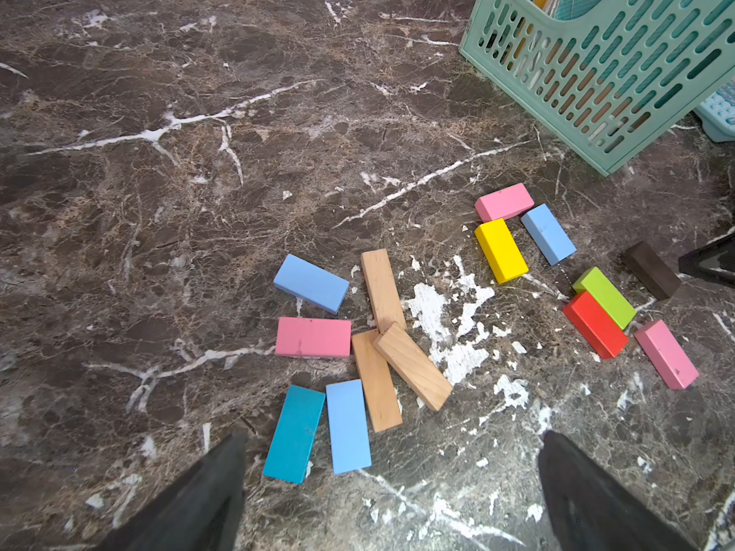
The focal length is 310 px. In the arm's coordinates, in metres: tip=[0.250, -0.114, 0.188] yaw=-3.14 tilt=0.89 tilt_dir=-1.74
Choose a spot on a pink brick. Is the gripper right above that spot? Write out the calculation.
Pink brick: pixel (663, 349)
Spot straight below the gripper: (350, 427)
Error right in the picture: about 0.314 m
Error up in the picture: about 0.065 m
Picture right, in the arm's axes = (cos(yaw), sin(yaw)) = (cos(-3.14), sin(-3.14)) = (-1.000, -0.002)
Picture up, in the arm's axes = (-sin(yaw), cos(yaw)) = (0.002, -1.000)
Move = error right * picture right + error up * picture up = 0.314 * (-1.000, -0.002) + 0.065 * (0.002, -1.000) = (-0.314, -0.066) m
Target = tip + move = (0.250, -0.114) + (-0.314, -0.066) = (-0.064, -0.180) m
Distance to move = sqrt((-0.314)^2 + (-0.066)^2) = 0.321 m
Lined up (within 0.02 m)? 0.321 >= 0.02, so no
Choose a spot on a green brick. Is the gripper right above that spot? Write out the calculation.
Green brick: pixel (592, 282)
Spot straight below the gripper: (350, 427)
Error right in the picture: about 0.246 m
Error up in the picture: about 0.129 m
Picture right, in the arm's axes = (cos(yaw), sin(yaw)) = (cos(-3.14), sin(-3.14)) = (-1.000, -0.002)
Picture up, in the arm's axes = (-sin(yaw), cos(yaw)) = (0.002, -1.000)
Move = error right * picture right + error up * picture up = 0.246 * (-1.000, -0.002) + 0.129 * (0.002, -1.000) = (-0.246, -0.129) m
Target = tip + move = (0.250, -0.114) + (-0.246, -0.129) = (0.004, -0.243) m
Distance to move = sqrt((-0.246)^2 + (-0.129)^2) = 0.278 m
Lined up (within 0.02 m)? 0.278 >= 0.02, so no
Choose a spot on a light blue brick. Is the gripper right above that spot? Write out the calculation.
Light blue brick: pixel (301, 278)
Spot straight below the gripper: (350, 427)
Error right in the picture: about -0.050 m
Error up in the picture: about 0.113 m
Picture right, in the arm's axes = (cos(yaw), sin(yaw)) = (cos(-3.14), sin(-3.14)) = (-1.000, -0.002)
Picture up, in the arm's axes = (-sin(yaw), cos(yaw)) = (0.002, -1.000)
Move = error right * picture right + error up * picture up = -0.050 * (-1.000, -0.002) + 0.113 * (0.002, -1.000) = (0.050, -0.113) m
Target = tip + move = (0.250, -0.114) + (0.050, -0.113) = (0.300, -0.227) m
Distance to move = sqrt(0.050^2 + (-0.113)^2) = 0.124 m
Lined up (within 0.02 m)? 0.124 >= 0.02, so no
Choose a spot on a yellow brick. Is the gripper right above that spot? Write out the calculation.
Yellow brick: pixel (494, 236)
Spot straight below the gripper: (350, 427)
Error right in the picture: about 0.138 m
Error up in the picture: about 0.169 m
Picture right, in the arm's axes = (cos(yaw), sin(yaw)) = (cos(-3.14), sin(-3.14)) = (-1.000, -0.002)
Picture up, in the arm's axes = (-sin(yaw), cos(yaw)) = (0.002, -1.000)
Move = error right * picture right + error up * picture up = 0.138 * (-1.000, -0.002) + 0.169 * (0.002, -1.000) = (-0.138, -0.169) m
Target = tip + move = (0.250, -0.114) + (-0.138, -0.169) = (0.112, -0.283) m
Distance to move = sqrt((-0.138)^2 + (-0.169)^2) = 0.218 m
Lined up (within 0.02 m)? 0.218 >= 0.02, so no
